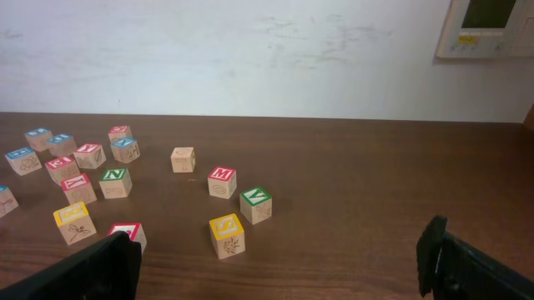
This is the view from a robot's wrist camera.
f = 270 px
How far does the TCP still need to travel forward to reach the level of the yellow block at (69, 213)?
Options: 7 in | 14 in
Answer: 7 in
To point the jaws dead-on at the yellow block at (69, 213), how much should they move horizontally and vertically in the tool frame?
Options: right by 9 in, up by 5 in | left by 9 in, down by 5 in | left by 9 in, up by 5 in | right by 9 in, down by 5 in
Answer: left by 9 in, down by 5 in
